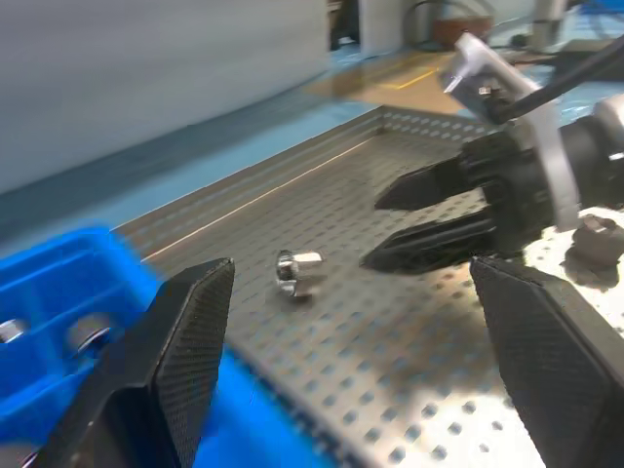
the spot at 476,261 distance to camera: 10.4 cm
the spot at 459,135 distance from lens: 47.0 cm
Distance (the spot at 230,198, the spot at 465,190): 24.3 cm
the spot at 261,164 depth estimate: 42.4 cm
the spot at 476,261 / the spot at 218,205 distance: 33.0 cm
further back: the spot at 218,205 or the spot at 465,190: the spot at 218,205
